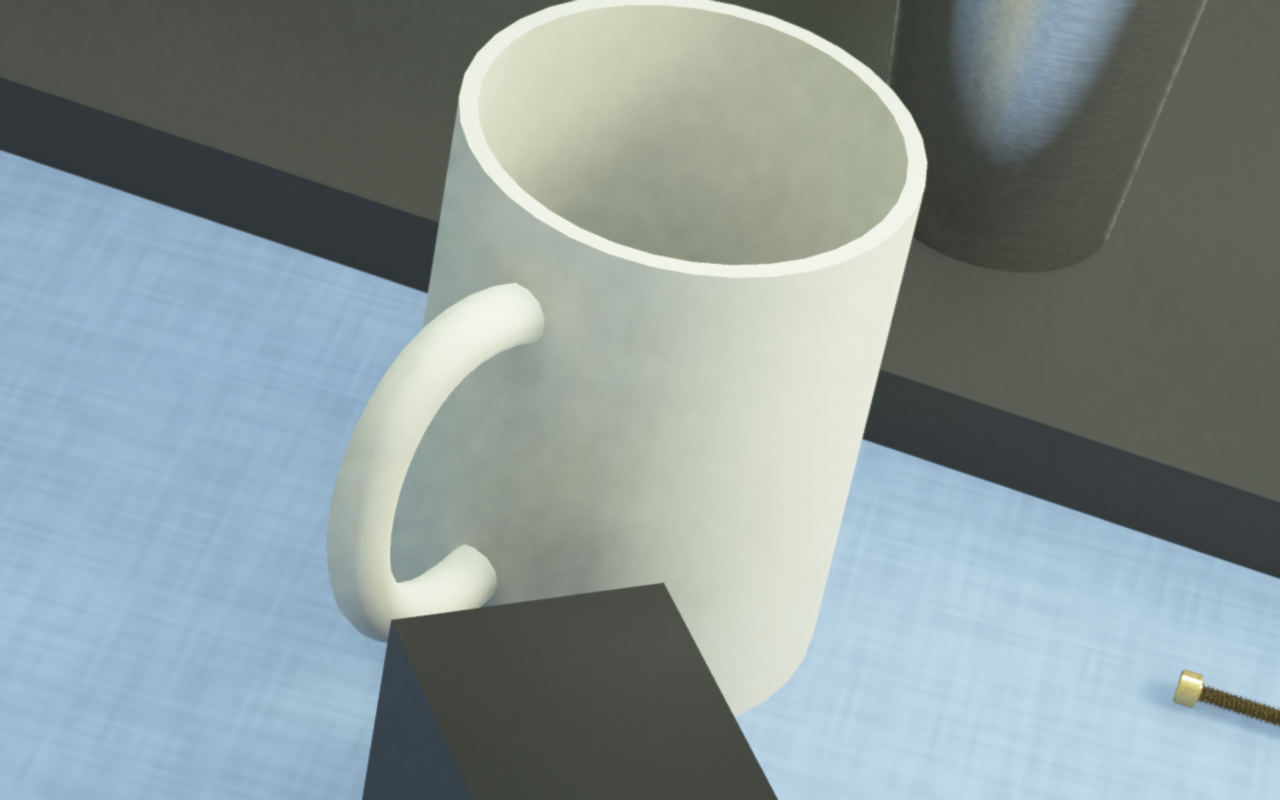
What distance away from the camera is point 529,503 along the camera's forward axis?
67.7 centimetres

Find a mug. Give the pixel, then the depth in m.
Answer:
(634, 353), 0.651 m

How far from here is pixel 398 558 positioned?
2.345 ft

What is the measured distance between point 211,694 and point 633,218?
11.1 centimetres

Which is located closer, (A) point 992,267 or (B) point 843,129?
(B) point 843,129

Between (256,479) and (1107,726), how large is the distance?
0.15m

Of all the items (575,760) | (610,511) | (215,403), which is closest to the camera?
(575,760)

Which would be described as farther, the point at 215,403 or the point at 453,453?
the point at 215,403

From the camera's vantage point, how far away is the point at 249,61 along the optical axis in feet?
2.65

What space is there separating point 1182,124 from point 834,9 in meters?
0.07

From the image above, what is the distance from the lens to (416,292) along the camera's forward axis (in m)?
0.79

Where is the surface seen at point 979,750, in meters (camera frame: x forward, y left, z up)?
(0.714, -0.058, -0.060)

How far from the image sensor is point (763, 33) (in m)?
0.70

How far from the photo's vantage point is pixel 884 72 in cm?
83.8

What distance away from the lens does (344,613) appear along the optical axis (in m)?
0.67

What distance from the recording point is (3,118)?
0.80m

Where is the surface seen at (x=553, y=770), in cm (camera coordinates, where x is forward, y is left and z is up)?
(62.3, 1.3, -5.5)

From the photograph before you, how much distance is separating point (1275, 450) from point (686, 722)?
0.17 m
